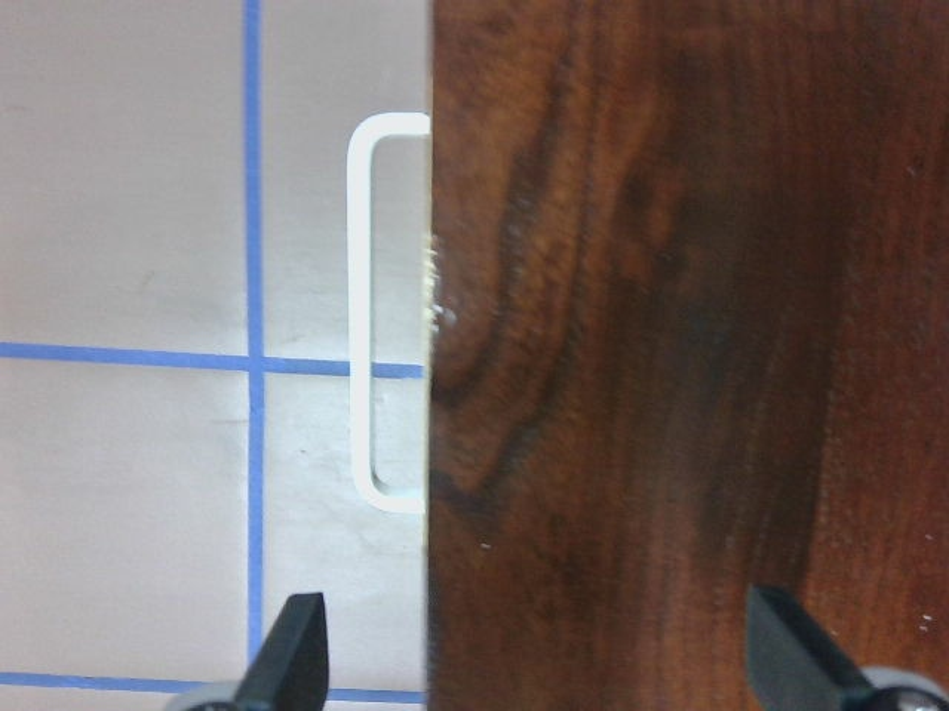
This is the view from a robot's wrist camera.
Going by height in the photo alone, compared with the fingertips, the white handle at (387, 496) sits higher.
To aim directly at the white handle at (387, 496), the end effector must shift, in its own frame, down.
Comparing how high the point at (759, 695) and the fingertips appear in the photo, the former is lower.
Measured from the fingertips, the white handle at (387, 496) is 32 cm away.
